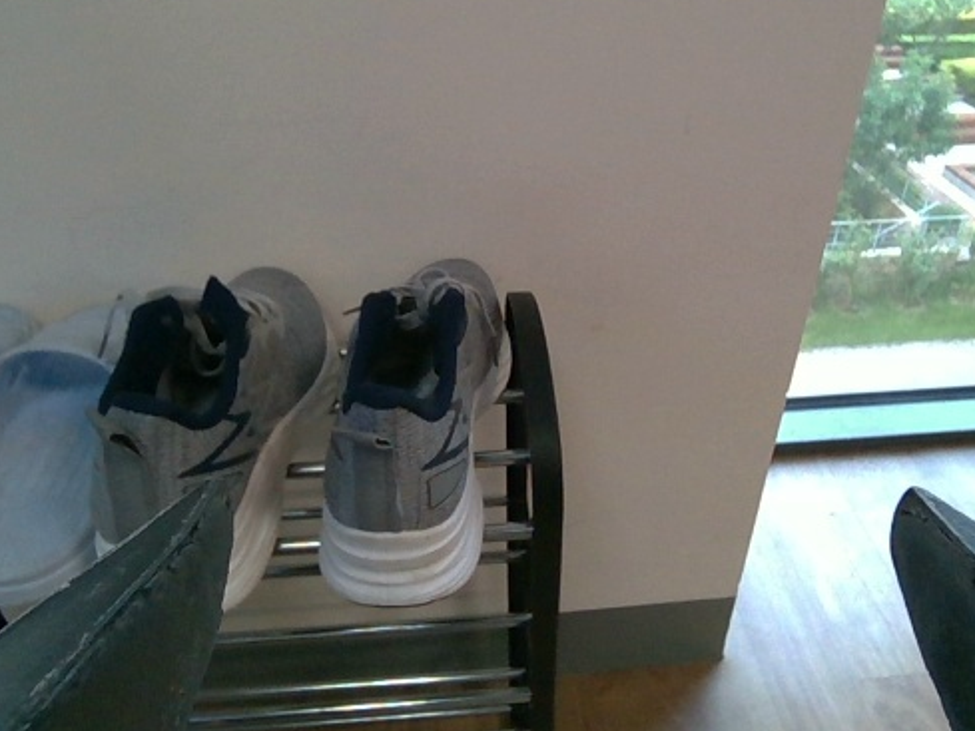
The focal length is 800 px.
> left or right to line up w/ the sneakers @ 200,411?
left
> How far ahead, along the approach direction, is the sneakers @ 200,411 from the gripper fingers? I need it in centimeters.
25.7
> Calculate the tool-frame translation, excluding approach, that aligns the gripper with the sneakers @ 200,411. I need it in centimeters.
16.3 left / 17.1 down
